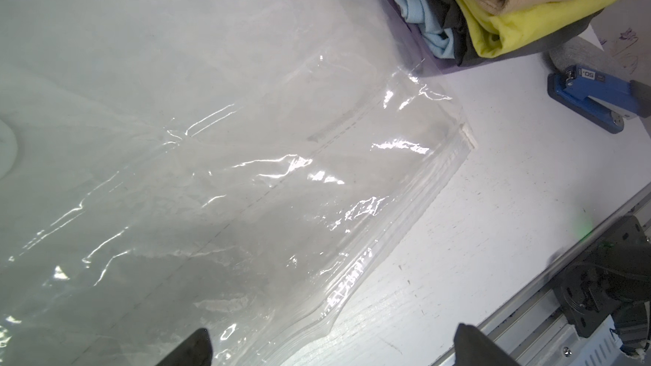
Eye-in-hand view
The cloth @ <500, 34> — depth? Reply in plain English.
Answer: In this image, the depth of the cloth @ <500, 34> is roughly 231 millimetres.
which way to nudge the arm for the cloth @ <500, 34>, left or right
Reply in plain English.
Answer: The lateral correction needed for the cloth @ <500, 34> is to the right.
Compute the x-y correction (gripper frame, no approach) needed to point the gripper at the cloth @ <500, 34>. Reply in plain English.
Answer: The in-plane displacement from the gripper axis to the cloth @ <500, 34> amounts to 152 millimetres to the right and 110 millimetres up.
